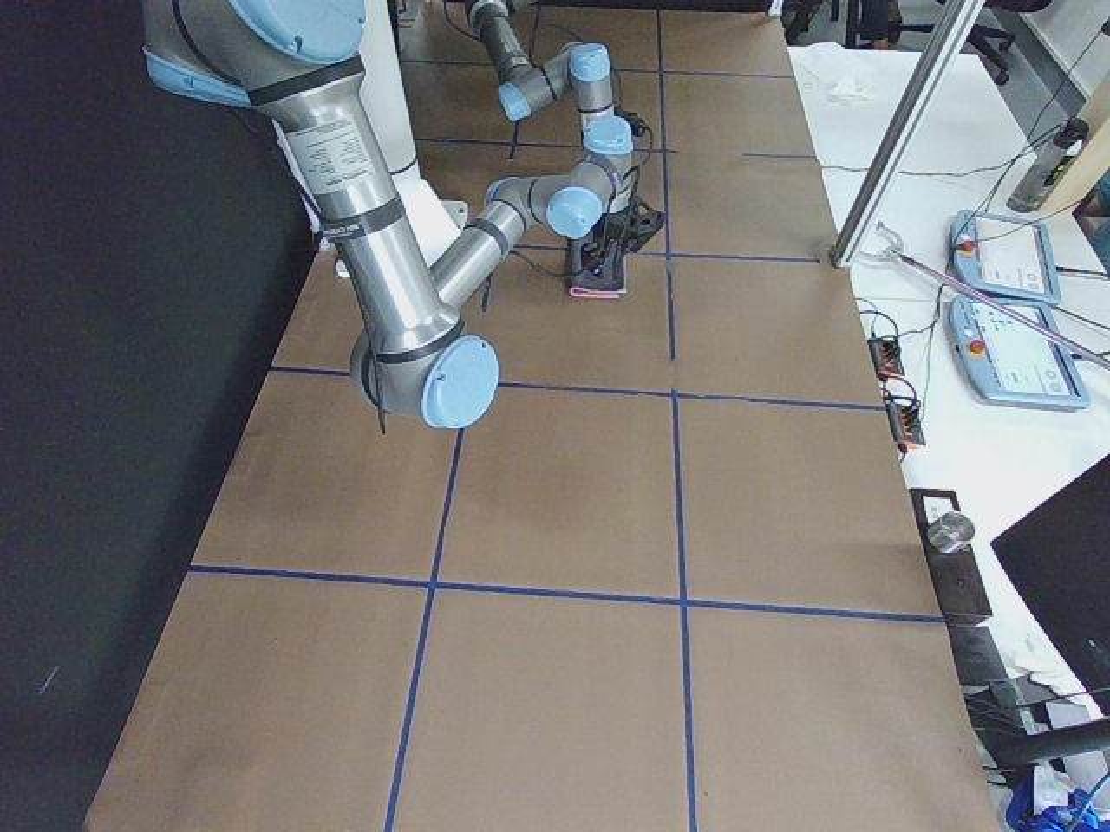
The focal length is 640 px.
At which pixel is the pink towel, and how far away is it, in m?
(578, 292), 1.390 m
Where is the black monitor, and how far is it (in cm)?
(1055, 559), 89.0 cm
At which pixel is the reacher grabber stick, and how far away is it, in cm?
(895, 252), 159.4 cm
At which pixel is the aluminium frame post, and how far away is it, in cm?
(947, 26), 102.0 cm
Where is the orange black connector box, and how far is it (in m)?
(885, 352), 1.378 m
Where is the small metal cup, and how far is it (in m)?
(949, 533), 1.081 m
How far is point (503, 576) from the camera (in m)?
1.027
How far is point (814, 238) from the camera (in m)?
1.496
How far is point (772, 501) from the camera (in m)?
1.107
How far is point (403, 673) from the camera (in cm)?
94.5
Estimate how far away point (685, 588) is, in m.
1.017
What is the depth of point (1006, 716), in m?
0.991
